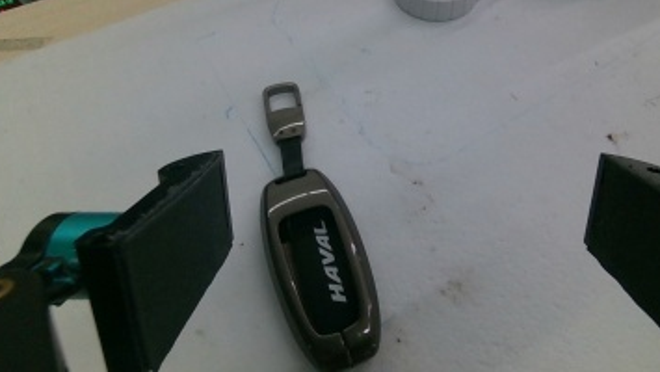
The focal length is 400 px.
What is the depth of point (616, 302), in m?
0.173
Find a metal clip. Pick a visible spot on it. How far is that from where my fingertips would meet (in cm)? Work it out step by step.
Where the fingertips would meet: at (404, 171), depth ≈ 11.2 cm
Metal clip: at (285, 118), depth ≈ 21.9 cm
Ahead = object depth − fingertip depth = 21.9 − 11.2 = 10.7 cm
Right of the fingertips ≈ -5.5 cm
Down from the fingertips ≈ -2.3 cm
Straight-line distance = √(ahead² + right² + down²) = √(10.7² + (-5.5)² + (-2.3)²) = 12.2 cm
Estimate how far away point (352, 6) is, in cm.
28.4
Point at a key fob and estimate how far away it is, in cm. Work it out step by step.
Pixel: (320, 268)
Edges: (264, 242), (347, 214)
Size in pixels = √((347 − 264)² + (242 − 214)²) = 88 px
Physical size ≈ 3.7 cm
Distance from the camera = focal length × physical size / size in pixels = 400 × 3.7 / 88 = 16.8 cm
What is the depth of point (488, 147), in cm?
21.8
